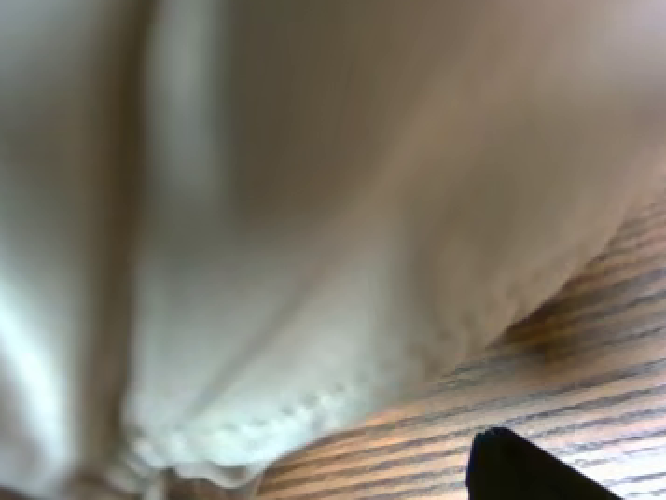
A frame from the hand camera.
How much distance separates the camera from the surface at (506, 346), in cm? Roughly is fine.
13 cm.
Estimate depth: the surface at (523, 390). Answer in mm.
128 mm.
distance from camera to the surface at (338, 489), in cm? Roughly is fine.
14 cm.
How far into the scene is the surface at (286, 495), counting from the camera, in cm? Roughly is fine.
15 cm.
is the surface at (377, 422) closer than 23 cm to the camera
Yes.
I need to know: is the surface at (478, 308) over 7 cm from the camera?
Yes.
